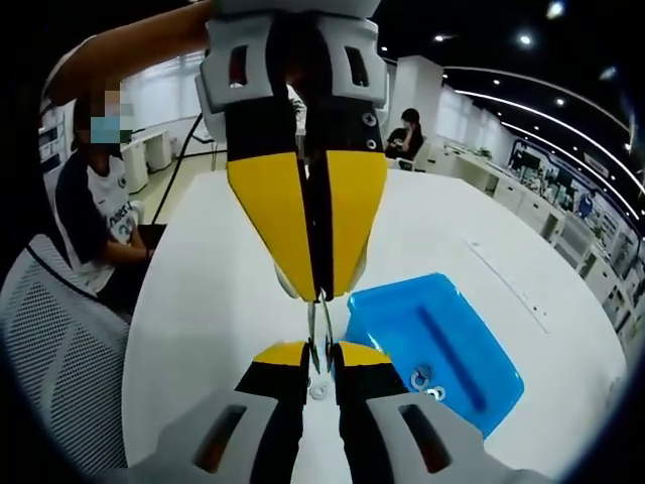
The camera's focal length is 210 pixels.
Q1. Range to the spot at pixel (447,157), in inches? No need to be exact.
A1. 103 in

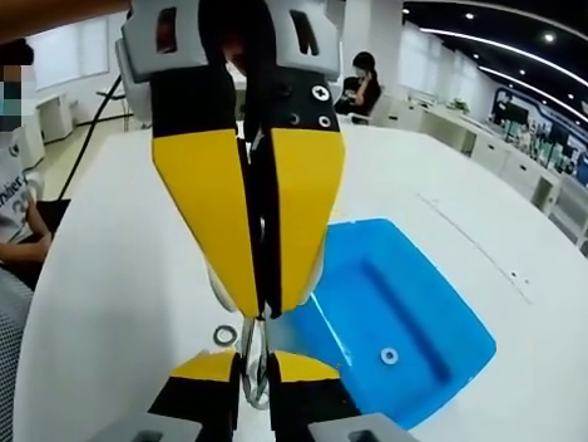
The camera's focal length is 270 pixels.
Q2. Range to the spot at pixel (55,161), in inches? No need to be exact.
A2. 82 in

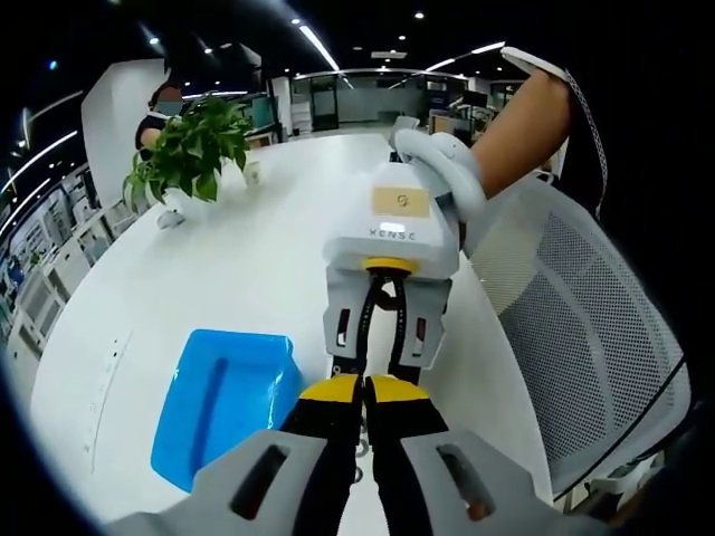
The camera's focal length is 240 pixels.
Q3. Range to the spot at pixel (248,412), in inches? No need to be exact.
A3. 7 in

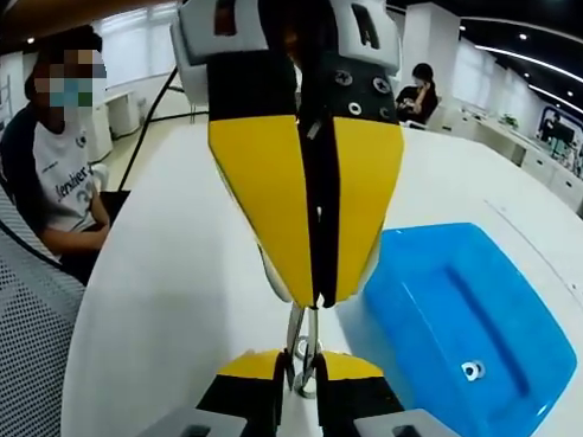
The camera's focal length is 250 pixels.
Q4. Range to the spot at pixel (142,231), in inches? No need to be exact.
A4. 9 in

